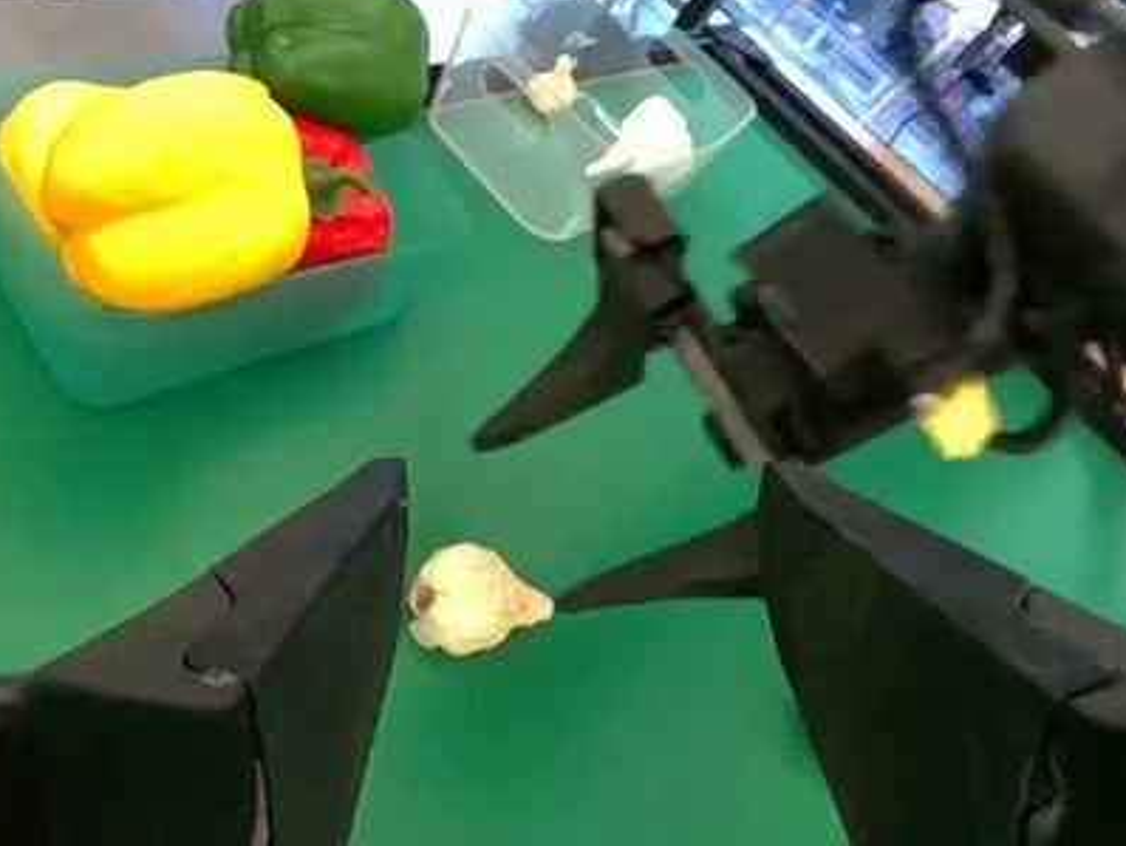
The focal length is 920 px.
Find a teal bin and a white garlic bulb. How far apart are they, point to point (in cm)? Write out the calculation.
Teal bin: pixel (120, 355), depth ≈ 32.7 cm
White garlic bulb: pixel (473, 604), depth ≈ 33.9 cm
Gap in the image plane ≈ 15.7 cm
Depth gap = 33.9 - 32.7 = 1.2 cm
Distance = √(gap in the image plane² + depth gap²) = √(15.7² + 1.2²) = 15.7 cm
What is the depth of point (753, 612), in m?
0.438
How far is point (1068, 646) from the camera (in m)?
0.061
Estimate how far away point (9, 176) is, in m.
0.317
